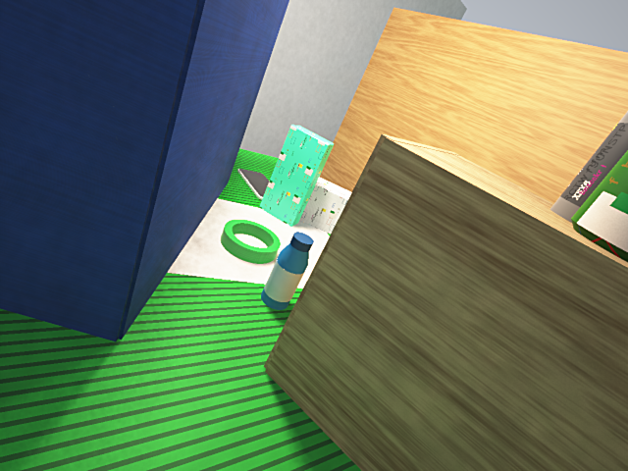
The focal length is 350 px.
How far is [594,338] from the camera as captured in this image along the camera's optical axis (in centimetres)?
22.4

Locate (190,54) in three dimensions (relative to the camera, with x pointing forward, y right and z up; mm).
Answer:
(240, -85, 125)

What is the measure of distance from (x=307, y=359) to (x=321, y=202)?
467mm

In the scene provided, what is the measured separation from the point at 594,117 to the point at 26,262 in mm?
901

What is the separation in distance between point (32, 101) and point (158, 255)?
17.7 cm

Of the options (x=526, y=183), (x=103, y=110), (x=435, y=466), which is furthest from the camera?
(x=526, y=183)

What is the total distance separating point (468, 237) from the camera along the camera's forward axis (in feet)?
0.843

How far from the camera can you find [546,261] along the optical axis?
23.3 cm

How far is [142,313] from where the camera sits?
0.394 m

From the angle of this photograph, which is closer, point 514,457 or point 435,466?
point 514,457

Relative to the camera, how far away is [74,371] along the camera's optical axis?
309 mm

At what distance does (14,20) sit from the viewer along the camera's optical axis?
22.6 cm

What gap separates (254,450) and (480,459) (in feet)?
0.628

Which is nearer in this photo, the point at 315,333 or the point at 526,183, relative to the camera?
the point at 315,333

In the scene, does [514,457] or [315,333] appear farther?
[315,333]

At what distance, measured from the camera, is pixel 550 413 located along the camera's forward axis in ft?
0.802

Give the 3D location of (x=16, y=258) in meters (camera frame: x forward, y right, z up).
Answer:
(0.306, -0.263, -0.020)

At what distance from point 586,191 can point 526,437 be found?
0.216m

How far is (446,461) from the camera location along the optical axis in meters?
0.292

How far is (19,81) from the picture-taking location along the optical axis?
0.796 feet

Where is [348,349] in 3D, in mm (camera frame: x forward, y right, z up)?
(329, 33, -108)

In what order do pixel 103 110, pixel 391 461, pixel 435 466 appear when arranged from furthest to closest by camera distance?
pixel 391 461 > pixel 435 466 > pixel 103 110

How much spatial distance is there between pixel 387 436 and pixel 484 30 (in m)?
0.930
